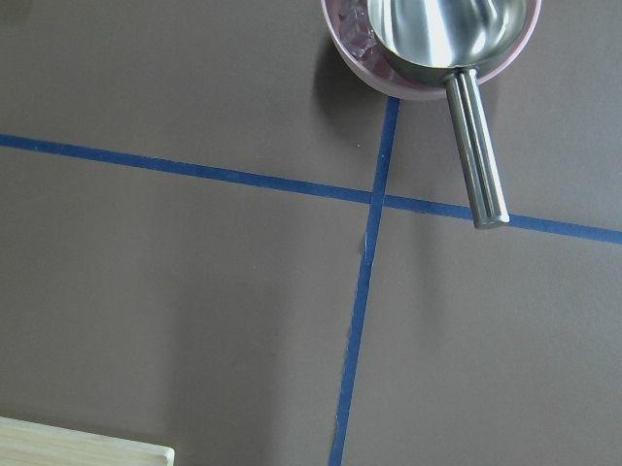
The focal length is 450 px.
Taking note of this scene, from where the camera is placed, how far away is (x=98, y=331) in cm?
36.8

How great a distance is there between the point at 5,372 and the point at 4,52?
26.9 centimetres

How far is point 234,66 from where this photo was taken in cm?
37.6

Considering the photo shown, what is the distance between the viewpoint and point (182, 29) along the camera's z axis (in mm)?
379

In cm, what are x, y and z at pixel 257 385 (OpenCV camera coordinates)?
(-4.5, 12.5, 36.3)

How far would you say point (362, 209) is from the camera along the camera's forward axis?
14.50 inches

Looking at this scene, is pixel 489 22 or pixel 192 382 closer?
pixel 489 22

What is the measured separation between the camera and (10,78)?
1.247 ft

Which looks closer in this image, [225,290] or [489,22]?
[489,22]

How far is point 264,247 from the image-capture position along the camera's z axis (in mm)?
369

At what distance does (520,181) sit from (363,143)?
0.430 feet

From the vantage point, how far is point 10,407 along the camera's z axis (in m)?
0.366

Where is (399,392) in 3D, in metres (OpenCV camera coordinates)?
(0.070, 0.129, 0.360)

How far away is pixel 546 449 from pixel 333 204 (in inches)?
10.20

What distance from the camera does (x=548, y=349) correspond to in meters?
0.360

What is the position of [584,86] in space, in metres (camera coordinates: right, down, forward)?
(0.224, -0.119, 0.369)

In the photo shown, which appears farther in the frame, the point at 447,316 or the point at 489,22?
the point at 447,316

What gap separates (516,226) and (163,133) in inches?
11.82

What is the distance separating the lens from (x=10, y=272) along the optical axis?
0.372 m

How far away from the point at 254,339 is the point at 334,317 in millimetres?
68

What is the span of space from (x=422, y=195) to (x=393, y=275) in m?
0.069
